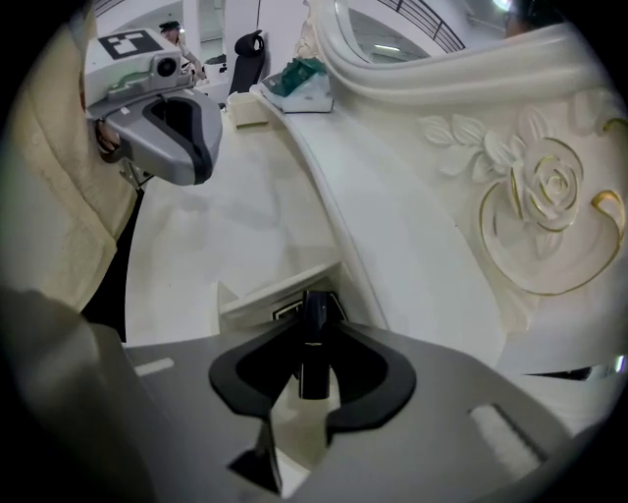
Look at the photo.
> From the camera's point of view, which is nearer: pixel (202, 234) or pixel (370, 241)?
pixel (370, 241)
> I wonder if pixel (426, 198) is further away from the camera than pixel (259, 226).
no
> Who's farther from the camera here, pixel (264, 241) or pixel (264, 133)?
pixel (264, 133)
> For this image, determine the depth of pixel (396, 214).
11.2 cm
> What is the Euclidean distance between pixel (264, 241) and pixel (370, 241)?
13.7 cm
> Please give distance of pixel (259, 226) from pixel (264, 133).
29.1 cm
